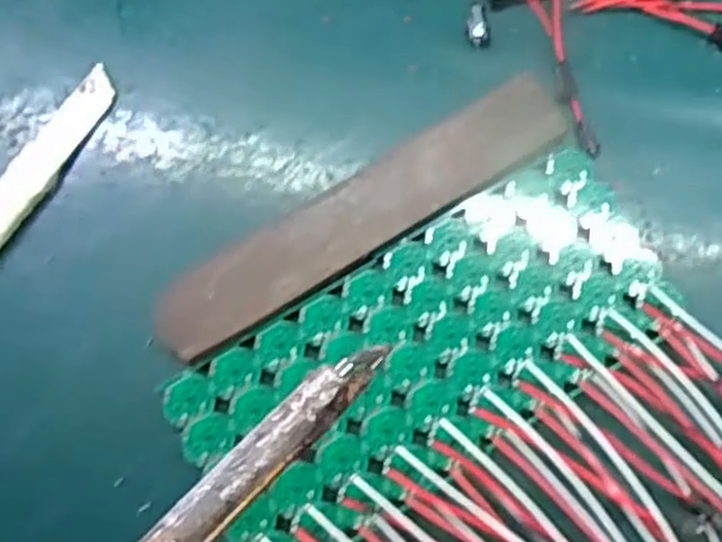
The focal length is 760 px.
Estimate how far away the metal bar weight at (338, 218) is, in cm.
34.7
